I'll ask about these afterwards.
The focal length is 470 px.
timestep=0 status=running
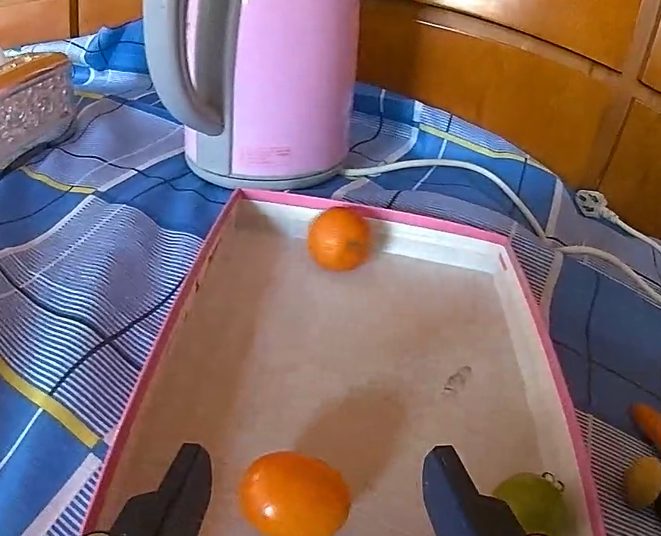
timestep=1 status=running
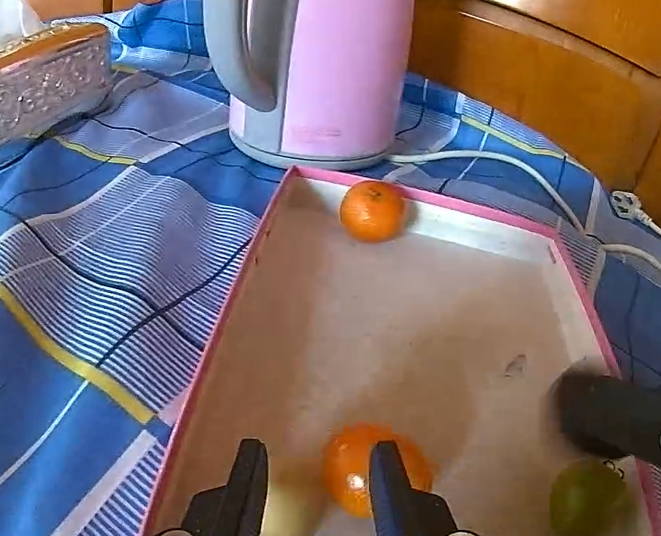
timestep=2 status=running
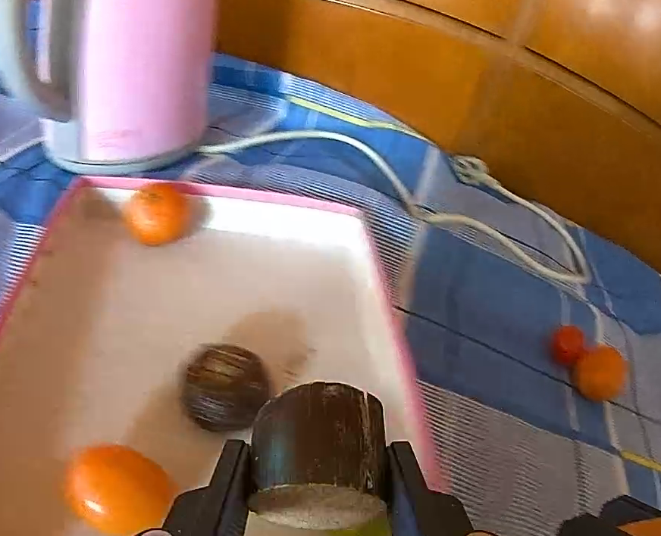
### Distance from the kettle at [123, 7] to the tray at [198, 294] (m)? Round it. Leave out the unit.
0.20

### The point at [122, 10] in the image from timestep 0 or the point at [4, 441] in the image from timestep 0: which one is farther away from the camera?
point at [122, 10] in the image from timestep 0

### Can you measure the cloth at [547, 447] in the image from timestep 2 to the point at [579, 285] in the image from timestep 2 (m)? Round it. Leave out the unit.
0.21

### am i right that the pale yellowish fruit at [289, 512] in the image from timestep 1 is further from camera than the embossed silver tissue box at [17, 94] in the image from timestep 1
no

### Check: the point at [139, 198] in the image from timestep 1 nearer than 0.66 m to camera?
yes

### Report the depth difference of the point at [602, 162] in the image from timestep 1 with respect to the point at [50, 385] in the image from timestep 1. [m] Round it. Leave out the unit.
0.28

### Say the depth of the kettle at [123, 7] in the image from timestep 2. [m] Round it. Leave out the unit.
0.25

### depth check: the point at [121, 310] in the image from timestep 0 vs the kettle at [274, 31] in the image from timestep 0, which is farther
kettle at [274, 31] in the image from timestep 0

